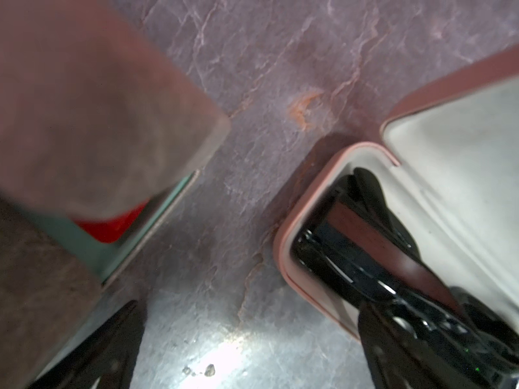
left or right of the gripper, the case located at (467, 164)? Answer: Going by the photo, right.
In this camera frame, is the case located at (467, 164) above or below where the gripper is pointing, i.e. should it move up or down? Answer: Head up to aim at the case located at (467, 164).
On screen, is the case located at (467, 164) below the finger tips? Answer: No.
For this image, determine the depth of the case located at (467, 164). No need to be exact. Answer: Somewhere near 0.08 m.
